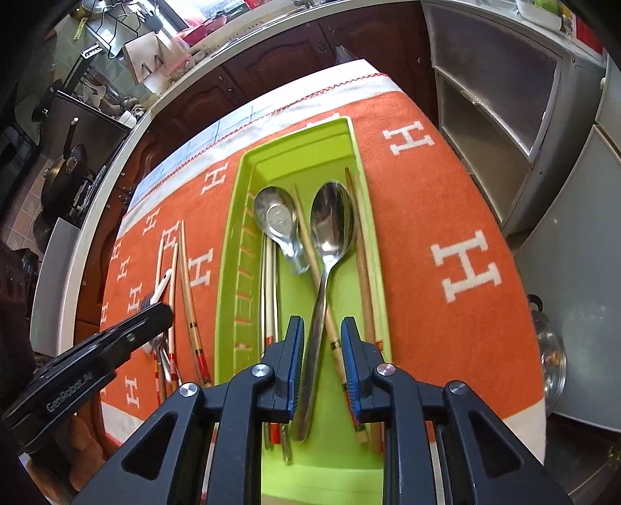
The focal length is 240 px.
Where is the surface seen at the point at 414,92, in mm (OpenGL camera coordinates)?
(389, 718, -741)

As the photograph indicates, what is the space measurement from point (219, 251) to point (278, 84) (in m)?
0.792

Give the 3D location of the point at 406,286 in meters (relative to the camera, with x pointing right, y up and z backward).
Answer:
(0.062, -0.015, -0.165)

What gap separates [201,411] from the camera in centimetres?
6.0

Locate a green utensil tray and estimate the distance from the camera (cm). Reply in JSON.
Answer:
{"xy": [248, 248], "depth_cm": 20.3}

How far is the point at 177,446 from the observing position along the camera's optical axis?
0.133ft

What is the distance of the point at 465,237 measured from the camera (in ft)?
0.525

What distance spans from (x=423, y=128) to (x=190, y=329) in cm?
33.1

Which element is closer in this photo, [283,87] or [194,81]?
[283,87]

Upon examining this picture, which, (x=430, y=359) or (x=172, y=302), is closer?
(x=430, y=359)

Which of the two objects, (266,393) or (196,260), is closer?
(266,393)

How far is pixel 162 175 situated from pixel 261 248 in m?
0.429

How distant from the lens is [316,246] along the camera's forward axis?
0.612ft

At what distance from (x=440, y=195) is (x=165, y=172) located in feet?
1.782

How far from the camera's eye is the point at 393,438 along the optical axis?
0.051 m

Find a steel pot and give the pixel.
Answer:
(550,357)

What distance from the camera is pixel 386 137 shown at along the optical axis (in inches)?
8.82

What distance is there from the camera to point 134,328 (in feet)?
0.359

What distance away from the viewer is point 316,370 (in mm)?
160
